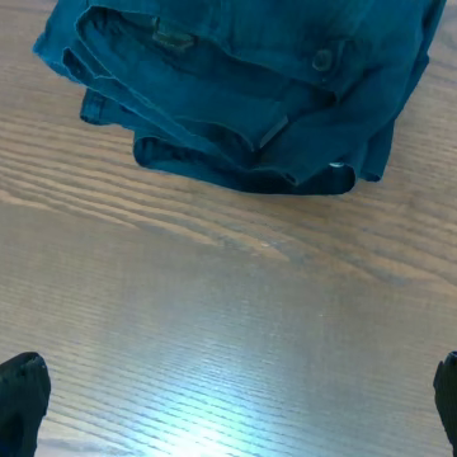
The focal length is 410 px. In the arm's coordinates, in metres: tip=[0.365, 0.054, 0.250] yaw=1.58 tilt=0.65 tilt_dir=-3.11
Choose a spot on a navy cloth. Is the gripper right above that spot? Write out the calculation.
Navy cloth: pixel (257, 88)
Going straight down, the gripper lands at: (248, 326)
Gap right in the image ~ 0.006 m
Gap up in the image ~ 0.182 m
Image right, in the arm's axes = (cos(yaw), sin(yaw)) = (cos(1.58), sin(1.58)) = (-0.009, 1.000)
Image up, in the arm's axes = (-sin(yaw), cos(yaw)) = (-1.000, -0.009)
Move = gap right * image right + gap up * image up = 0.006 * (-0.009, 1.000) + 0.182 * (-1.000, -0.009) = (-0.182, 0.004) m
Goal = tip + move = (0.365, 0.054) + (-0.182, 0.004) = (0.183, 0.058) m
Length of the move = sqrt((-0.182)**2 + 0.004**2) = 0.182 m
Lined up (within 0.02 m)? 0.182 >= 0.02, so no
